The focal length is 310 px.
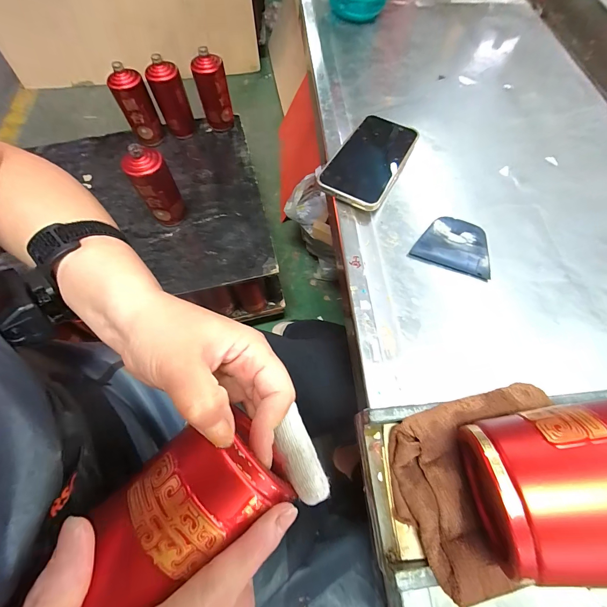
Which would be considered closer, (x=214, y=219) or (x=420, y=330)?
(x=420, y=330)

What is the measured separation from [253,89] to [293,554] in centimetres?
174.8

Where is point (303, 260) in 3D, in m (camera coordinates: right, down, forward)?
(0.001, -0.153, 1.101)

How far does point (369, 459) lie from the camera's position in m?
0.227

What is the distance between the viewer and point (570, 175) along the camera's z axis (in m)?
0.390

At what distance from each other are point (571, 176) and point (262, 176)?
1162mm

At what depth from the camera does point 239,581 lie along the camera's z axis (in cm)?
14.1

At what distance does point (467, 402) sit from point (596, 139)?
45.1cm

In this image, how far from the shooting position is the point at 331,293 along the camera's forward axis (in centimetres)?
103.2

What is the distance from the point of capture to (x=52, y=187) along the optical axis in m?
0.260

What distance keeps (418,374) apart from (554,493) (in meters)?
0.124

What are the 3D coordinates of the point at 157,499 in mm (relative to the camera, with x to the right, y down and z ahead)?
(-73, 98, 155)

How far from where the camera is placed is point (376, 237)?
334 millimetres

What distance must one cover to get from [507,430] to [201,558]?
173mm

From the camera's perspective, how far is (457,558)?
180 mm

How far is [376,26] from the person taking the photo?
0.536 metres

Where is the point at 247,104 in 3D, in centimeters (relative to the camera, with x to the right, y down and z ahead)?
(-27.3, -97.7, 152.4)

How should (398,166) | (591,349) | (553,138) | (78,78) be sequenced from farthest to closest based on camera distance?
(78,78), (553,138), (398,166), (591,349)

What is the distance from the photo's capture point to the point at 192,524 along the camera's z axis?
150 millimetres

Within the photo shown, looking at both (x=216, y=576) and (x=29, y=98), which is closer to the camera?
(x=216, y=576)

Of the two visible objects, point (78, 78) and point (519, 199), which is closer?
point (519, 199)

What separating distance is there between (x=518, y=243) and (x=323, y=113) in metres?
0.291

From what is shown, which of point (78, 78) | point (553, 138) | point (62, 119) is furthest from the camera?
point (78, 78)
